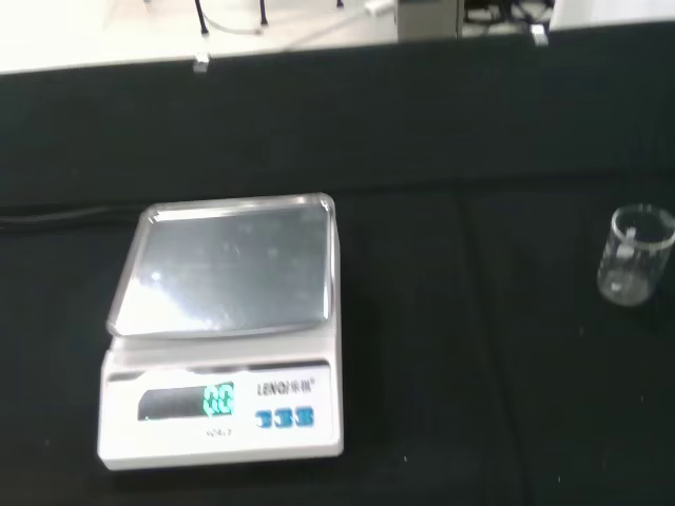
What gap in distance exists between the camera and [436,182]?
72.9 cm

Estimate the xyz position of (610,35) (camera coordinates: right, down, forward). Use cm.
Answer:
(38.5, -31.3, 92.9)

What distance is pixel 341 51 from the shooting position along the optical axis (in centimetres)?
95.1

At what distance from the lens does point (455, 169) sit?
743mm

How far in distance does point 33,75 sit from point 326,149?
48.8cm

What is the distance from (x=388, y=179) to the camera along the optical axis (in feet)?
2.426

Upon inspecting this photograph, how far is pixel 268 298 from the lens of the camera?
0.538 m

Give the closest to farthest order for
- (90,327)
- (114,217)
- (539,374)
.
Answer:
(539,374) → (90,327) → (114,217)

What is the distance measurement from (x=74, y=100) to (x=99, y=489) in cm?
59.2

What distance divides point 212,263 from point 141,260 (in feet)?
0.211

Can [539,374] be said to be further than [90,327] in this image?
No

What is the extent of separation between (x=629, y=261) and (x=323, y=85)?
0.490 metres

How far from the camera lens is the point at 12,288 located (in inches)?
26.01

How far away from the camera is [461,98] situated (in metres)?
0.845

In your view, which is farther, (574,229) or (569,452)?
(574,229)

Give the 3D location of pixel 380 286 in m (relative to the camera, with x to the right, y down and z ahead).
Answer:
(0.039, 0.032, 0.628)

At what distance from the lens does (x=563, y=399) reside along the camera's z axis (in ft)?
1.737

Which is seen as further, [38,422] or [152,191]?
[152,191]

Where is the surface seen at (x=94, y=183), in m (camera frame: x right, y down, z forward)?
(-0.293, -0.084, 0.772)

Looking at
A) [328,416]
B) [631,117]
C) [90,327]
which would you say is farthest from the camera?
[631,117]

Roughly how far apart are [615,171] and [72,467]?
2.023 feet

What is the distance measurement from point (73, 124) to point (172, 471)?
539mm

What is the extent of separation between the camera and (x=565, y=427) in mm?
513
